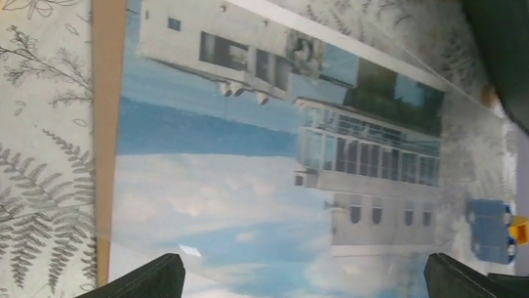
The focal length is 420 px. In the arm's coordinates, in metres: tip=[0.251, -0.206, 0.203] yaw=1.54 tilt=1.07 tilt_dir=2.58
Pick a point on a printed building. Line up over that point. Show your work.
Printed building: pixel (369, 160)
Where the gripper would land: (124, 228)
Gap right in the image ≈ 0.254 m
Gap up in the image ≈ 0.062 m
Image right, in the arm's axes = (cos(yaw), sin(yaw)) = (cos(1.54), sin(1.54)) = (0.031, 1.000)
Image up, in the arm's axes = (-sin(yaw), cos(yaw)) = (-1.000, 0.031)
Move = gap right × image right + gap up × image up = 0.254 × (0.031, 1.000) + 0.062 × (-1.000, 0.031) = (-0.054, 0.256) m
Goal = tip + move = (0.251, -0.206) + (-0.054, 0.256) = (0.197, 0.050) m
Distance to move = √((-0.054)² + 0.256²) = 0.262 m
Lined up before moving (within 0.02 m)? 0.262 ≥ 0.02, so no
